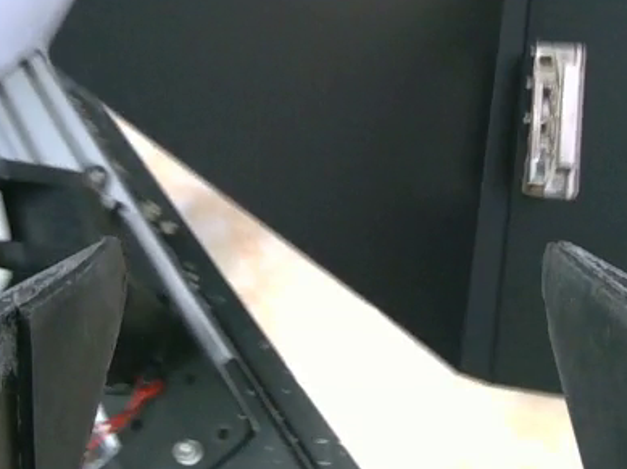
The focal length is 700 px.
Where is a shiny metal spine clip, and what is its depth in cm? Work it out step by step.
Position in the image: (556, 58)
Opposite edges: (524, 119), (580, 122)
Size in the image = sqrt((580 - 524)^2 + (122 - 119)^2) = 56 px
Physical size ≈ 3.4 cm
Distance from the camera = focal length * physical size / size in the image = 700 * 3.4 / 56 = 42.5 cm
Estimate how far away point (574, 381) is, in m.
0.13
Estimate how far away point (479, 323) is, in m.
0.38
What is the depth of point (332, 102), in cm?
25.7
